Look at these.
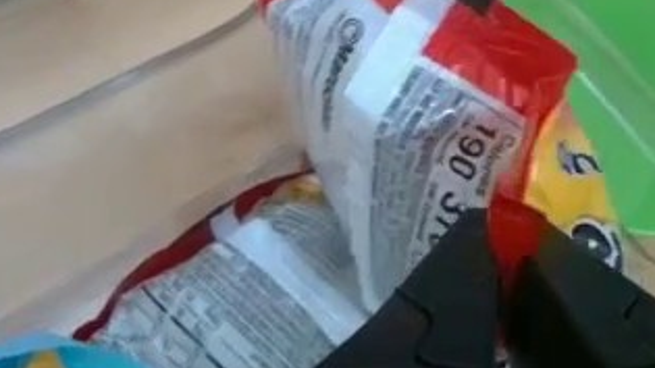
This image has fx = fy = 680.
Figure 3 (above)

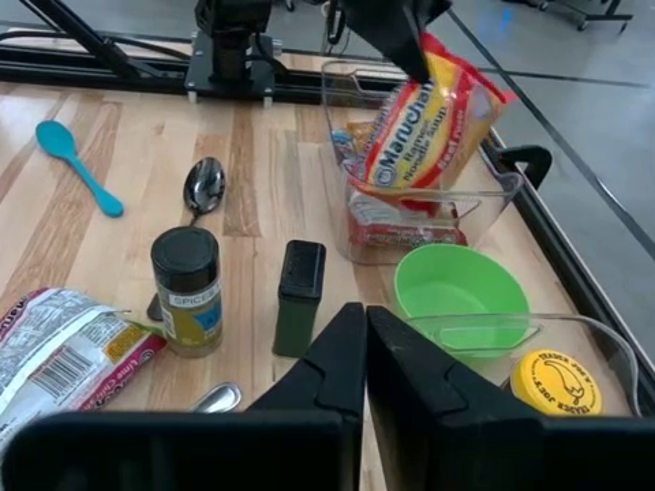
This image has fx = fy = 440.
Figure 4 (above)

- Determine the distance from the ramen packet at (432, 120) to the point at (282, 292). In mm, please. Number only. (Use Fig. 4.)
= 188
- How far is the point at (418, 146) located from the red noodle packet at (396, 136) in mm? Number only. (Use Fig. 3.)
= 5
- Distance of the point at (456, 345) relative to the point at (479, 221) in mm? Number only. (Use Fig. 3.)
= 36
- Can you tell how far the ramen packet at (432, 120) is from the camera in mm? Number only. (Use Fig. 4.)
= 367
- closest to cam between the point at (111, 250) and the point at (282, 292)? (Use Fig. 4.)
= point at (282, 292)
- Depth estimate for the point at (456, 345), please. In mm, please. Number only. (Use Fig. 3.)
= 64
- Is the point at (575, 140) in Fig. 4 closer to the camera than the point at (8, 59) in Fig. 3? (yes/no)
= No
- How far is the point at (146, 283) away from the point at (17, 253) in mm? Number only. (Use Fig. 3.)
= 56
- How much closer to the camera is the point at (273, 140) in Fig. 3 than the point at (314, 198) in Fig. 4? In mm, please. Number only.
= 282
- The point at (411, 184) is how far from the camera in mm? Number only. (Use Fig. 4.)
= 392
